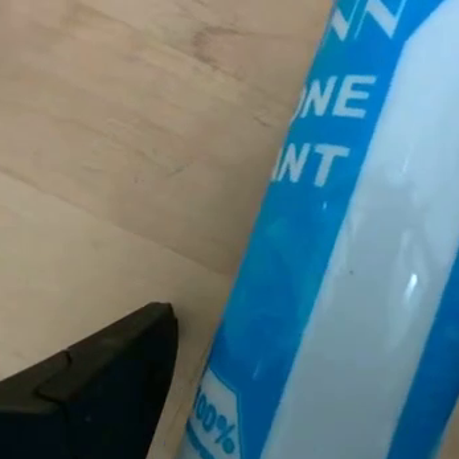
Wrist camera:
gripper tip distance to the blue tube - 46 millimetres.
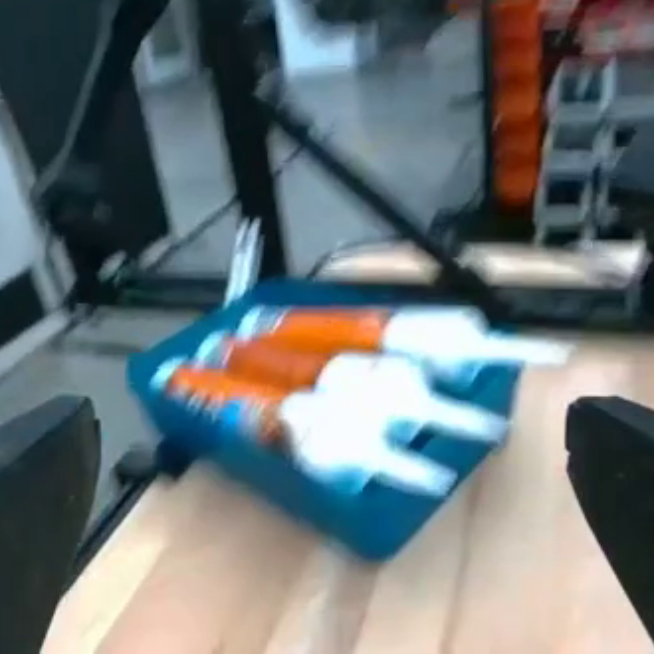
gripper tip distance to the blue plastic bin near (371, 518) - 267 millimetres.
